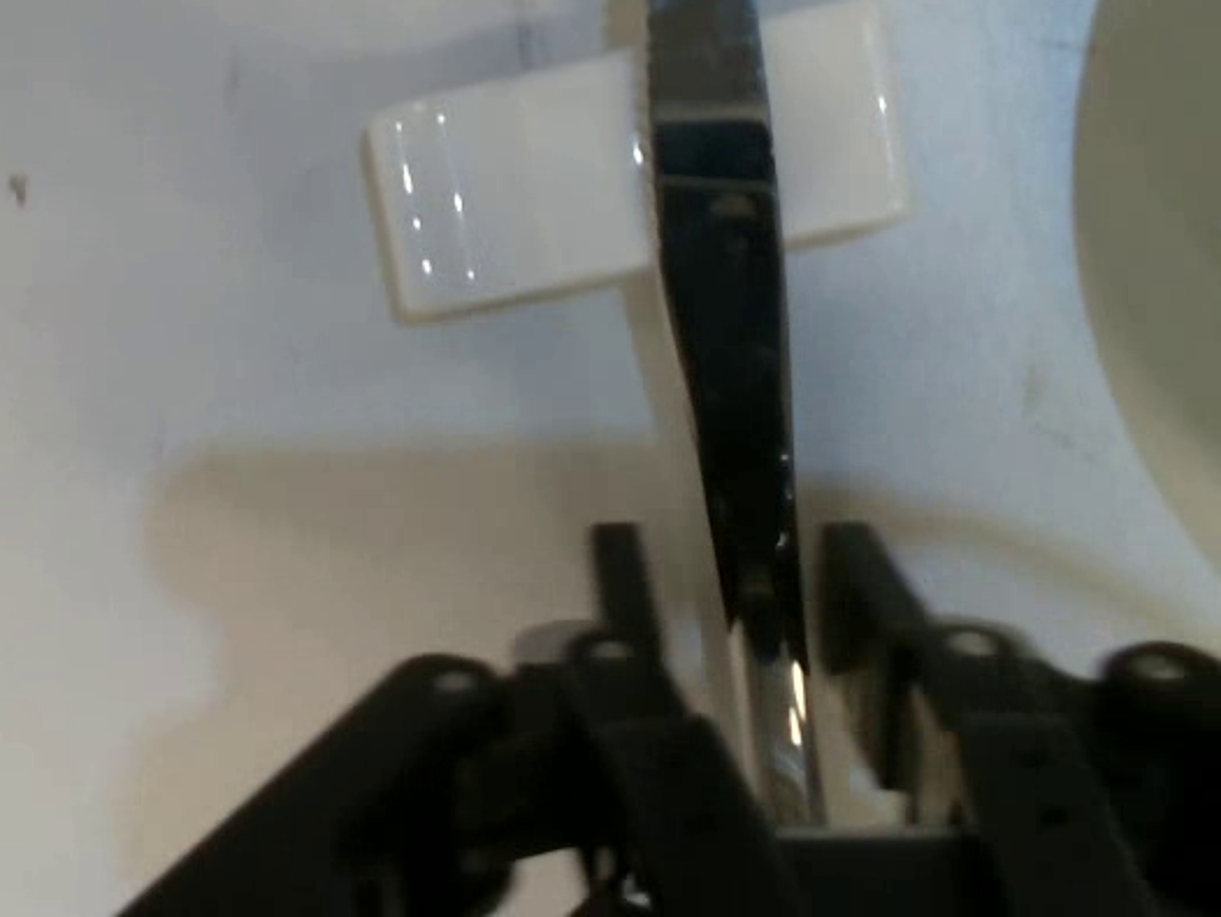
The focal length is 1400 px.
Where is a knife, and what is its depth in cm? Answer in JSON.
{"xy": [706, 80], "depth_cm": 19.0}
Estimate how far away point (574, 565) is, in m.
0.21
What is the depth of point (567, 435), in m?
0.21
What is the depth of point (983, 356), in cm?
20.1
